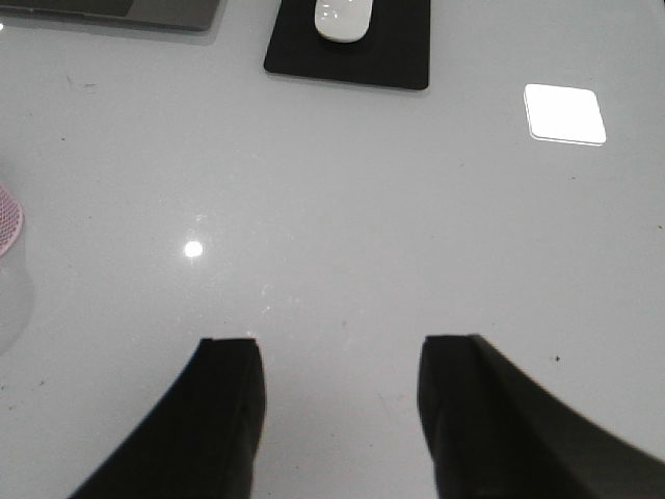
[request] I wonder if point column 377, row 35 is further away from the camera than point column 141, row 448.
[reply] Yes
[request] Estimate the distance that separates point column 377, row 35 and point column 240, row 240. Answer in a sentence.
[reply] A string stretched from point column 377, row 35 to point column 240, row 240 would measure 284 mm.
[request] From the camera, how far is point column 517, row 128? Answer in a sentence.
[reply] Along the camera's viewing axis, point column 517, row 128 is 481 mm out.
[request] Point column 637, row 414 is how far from the camera? Answer in a sentence.
[reply] Point column 637, row 414 has a depth from the camera of 342 mm.
[request] What's the distance from my viewpoint to point column 261, row 146? Answer in a sentence.
[reply] The camera is separated from point column 261, row 146 by 452 mm.
[request] What's the z-distance of point column 43, row 146 from the camera? Answer in a sentence.
[reply] The distance from the camera to point column 43, row 146 is 438 mm.
[request] In this picture, how far from the camera is point column 240, row 240? Answer in a sentence.
[reply] Point column 240, row 240 appears at a camera distance of 398 mm.
